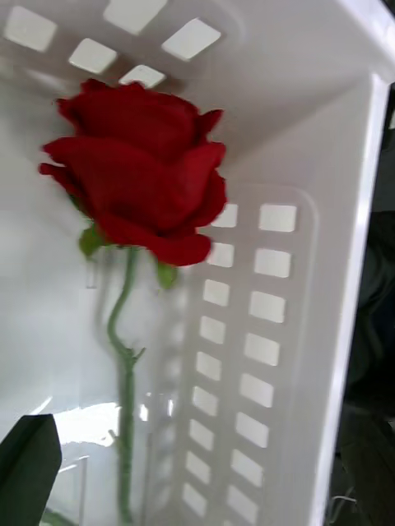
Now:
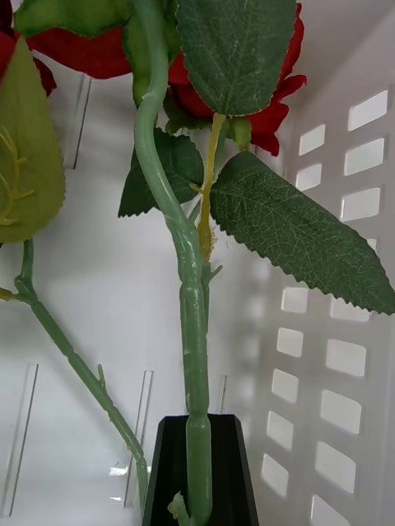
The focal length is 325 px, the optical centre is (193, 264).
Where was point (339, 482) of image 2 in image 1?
[244, 515]
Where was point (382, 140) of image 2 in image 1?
[288, 255]
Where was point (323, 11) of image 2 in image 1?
[242, 110]
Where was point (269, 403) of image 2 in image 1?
[188, 445]
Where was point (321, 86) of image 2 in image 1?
[234, 162]
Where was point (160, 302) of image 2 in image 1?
[86, 395]
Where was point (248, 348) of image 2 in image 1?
[169, 404]
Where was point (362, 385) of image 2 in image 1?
[263, 453]
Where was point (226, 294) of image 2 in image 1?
[147, 367]
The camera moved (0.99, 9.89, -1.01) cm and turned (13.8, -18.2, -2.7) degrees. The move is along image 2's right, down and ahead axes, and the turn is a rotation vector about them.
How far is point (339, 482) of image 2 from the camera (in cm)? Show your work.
In image 1: (244, 515)
Lens distortion: too large to triangulate
Depth by eye ≈ 14.8 cm
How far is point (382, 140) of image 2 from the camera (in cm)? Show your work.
In image 1: (288, 255)
Lens distortion: small
With the camera's turn undone = (288, 255) rotated by (-13.8, 18.2, 2.7) degrees = (420, 349)
Parallax in y = 349 - 140 = 209 px
Pixels from centre = 349 - 264 = 85 px
Depth = (focal length · move down - pixels from centre · move ahead) / parallax = (325 · 9.89 - 85 · (-1.01)) / 209 = (3214.25 - (-85.85)) / 209 = 3300.1 / 209 = 15.8 cm
